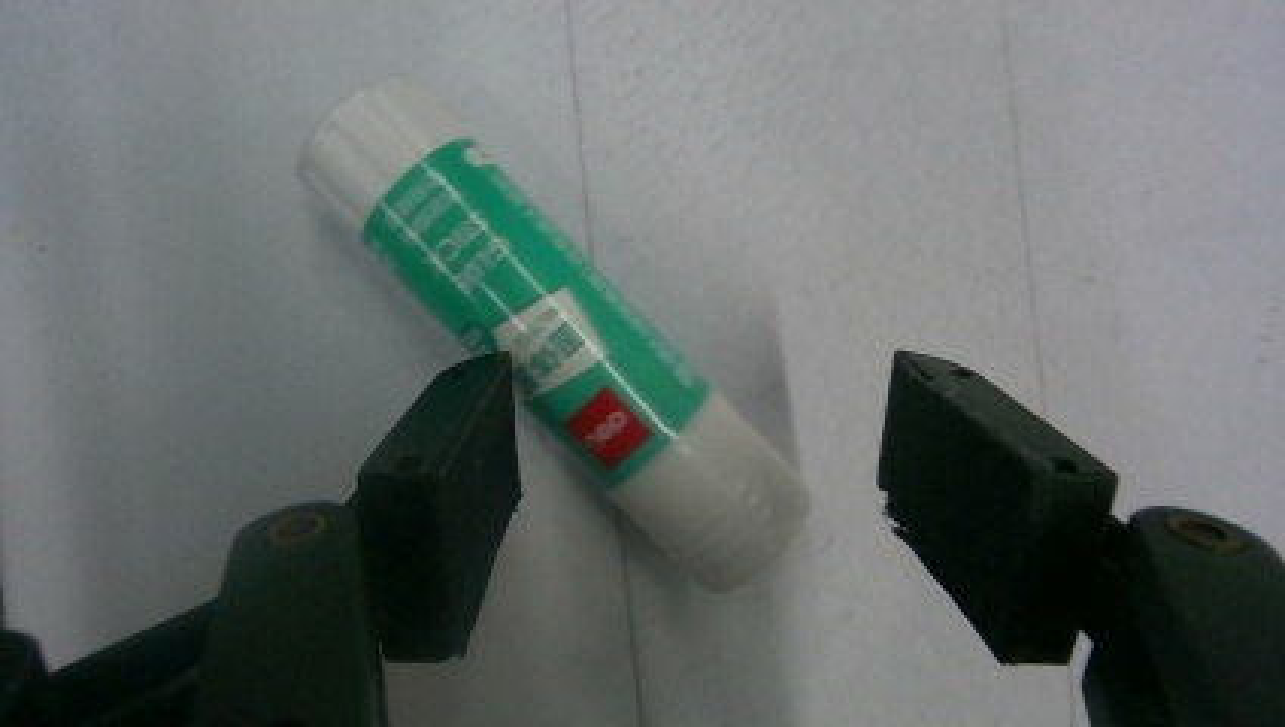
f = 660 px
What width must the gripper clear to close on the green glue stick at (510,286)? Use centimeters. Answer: It's about 2.0 centimeters across.
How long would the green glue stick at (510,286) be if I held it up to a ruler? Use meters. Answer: It's 0.099 meters long.
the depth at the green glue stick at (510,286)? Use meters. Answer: It's about 0.101 meters away.
